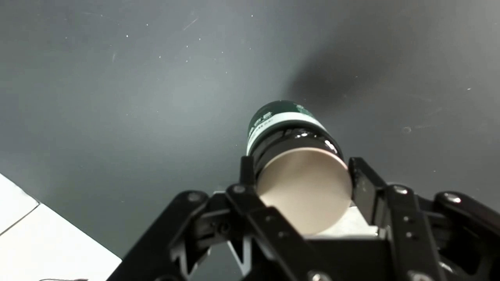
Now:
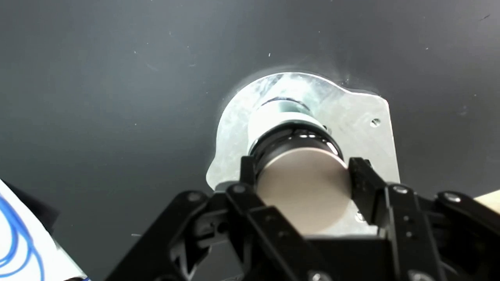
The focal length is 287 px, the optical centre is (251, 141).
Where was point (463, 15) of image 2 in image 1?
[453, 148]
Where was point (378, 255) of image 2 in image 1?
on the gripper
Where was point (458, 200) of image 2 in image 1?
on the gripper
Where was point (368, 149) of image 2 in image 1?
hidden
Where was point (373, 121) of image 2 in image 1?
hidden
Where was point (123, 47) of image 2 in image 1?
hidden
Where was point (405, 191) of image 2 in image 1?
on the gripper
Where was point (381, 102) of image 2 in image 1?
hidden
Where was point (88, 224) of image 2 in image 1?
out of view
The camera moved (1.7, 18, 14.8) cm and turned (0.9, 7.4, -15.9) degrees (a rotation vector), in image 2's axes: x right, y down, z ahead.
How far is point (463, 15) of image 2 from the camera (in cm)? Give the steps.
Same point in image 1: (453, 148)
Lens distortion: small
With the camera's turn undone = (453, 148) rotated by (-0.9, -7.4, 15.9) degrees = (393, 198)
Parallax in y = 198 - 15 = 183 px
Pixels from centre = 198 - 141 = 57 px
Depth = (focal length * move down - pixels from centre * move ahead) / parallax = (287 * 18 - 57 * 14.8) / 183 = (5166 - 843.6) / 183 = 4322.4 / 183 = 23.6 cm
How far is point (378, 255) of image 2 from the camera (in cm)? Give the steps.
Same point in image 1: it moves with the camera, so can't triangulate
Depth ≈ 8.8 cm
